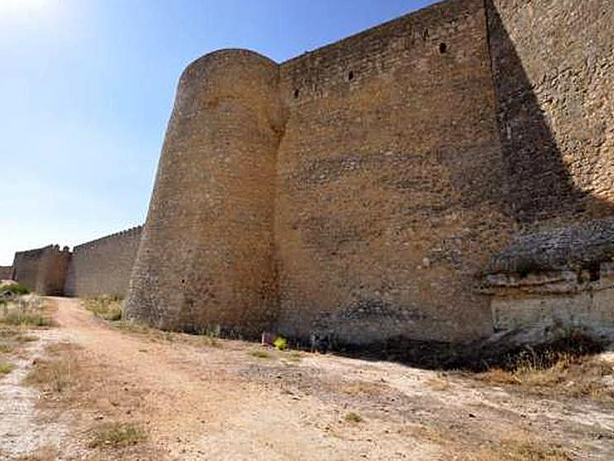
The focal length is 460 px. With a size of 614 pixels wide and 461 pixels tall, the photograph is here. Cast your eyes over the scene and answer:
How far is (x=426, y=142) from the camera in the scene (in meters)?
9.73

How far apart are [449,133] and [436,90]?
109cm

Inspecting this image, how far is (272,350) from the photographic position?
8594 mm

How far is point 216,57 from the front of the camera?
1246cm

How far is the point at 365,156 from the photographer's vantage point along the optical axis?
10.5m

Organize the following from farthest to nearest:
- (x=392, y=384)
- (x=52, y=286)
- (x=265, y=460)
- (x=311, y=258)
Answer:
1. (x=52, y=286)
2. (x=311, y=258)
3. (x=392, y=384)
4. (x=265, y=460)

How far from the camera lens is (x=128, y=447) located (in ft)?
10.3

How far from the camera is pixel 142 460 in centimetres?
294

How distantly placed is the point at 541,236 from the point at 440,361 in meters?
2.63

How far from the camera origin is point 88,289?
24.6 m

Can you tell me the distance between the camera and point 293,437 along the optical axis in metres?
3.59

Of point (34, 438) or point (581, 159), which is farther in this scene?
point (581, 159)

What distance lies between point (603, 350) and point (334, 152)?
6923mm

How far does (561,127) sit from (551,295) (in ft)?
9.50

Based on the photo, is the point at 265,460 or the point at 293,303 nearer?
the point at 265,460

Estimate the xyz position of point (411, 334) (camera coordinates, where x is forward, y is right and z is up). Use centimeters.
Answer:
(885, 199, -199)

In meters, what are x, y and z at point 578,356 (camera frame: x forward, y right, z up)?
(5.94, 3.46, -1.60)

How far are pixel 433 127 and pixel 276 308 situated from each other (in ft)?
17.9

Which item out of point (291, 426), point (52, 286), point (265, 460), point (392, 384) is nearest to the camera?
point (265, 460)

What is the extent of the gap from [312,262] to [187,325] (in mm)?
3175

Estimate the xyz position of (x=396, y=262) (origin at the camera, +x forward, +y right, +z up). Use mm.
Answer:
(9455, 1839, -647)

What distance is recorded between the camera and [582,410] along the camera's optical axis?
4621mm
